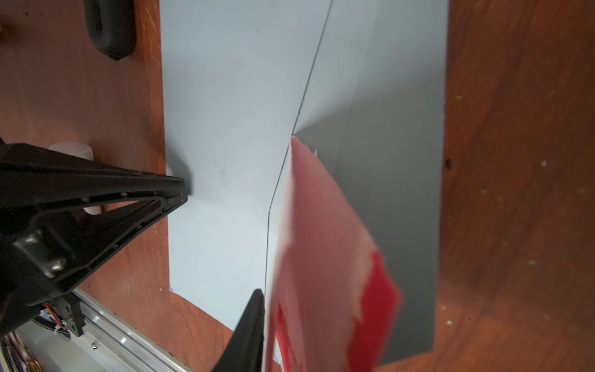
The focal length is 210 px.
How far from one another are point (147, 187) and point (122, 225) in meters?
0.03

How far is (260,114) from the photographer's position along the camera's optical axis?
0.11 meters

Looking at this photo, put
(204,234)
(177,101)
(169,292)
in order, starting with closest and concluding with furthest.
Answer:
(177,101), (204,234), (169,292)

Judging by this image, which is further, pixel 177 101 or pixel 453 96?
pixel 177 101

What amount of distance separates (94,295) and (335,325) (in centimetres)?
33.4

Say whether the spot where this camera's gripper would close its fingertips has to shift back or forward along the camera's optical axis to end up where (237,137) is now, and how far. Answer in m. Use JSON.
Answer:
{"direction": "forward", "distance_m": 0.021}

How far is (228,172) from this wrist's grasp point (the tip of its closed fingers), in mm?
71

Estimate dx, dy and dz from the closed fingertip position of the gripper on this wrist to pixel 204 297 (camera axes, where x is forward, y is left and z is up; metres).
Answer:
(0.077, 0.064, -0.039)

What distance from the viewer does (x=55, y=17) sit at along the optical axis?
0.15 m

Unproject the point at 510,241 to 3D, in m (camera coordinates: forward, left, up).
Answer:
(0.080, -0.087, -0.022)

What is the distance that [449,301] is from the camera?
0.10 m

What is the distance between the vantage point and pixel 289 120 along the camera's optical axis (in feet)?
0.33

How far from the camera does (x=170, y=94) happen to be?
0.13 m

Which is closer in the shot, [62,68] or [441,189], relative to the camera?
[441,189]

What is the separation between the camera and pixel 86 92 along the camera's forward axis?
160mm

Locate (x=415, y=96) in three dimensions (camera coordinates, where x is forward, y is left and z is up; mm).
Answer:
(78, -49, 30)

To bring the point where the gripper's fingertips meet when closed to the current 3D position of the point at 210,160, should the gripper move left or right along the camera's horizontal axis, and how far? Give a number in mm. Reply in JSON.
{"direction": "left", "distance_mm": 45}

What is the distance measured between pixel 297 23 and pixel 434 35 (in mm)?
51

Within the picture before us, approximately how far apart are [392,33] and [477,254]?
8.8cm

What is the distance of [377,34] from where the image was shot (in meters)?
0.08

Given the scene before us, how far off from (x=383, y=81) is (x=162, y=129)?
5.17 inches

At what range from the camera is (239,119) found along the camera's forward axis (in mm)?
112

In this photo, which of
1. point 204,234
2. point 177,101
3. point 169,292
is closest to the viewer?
point 177,101

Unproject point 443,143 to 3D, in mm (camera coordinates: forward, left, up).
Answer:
(80, -61, 14)

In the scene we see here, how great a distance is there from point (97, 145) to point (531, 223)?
0.27 meters

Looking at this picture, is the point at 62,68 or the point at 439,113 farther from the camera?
the point at 62,68

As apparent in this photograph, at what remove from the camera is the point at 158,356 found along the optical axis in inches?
9.40
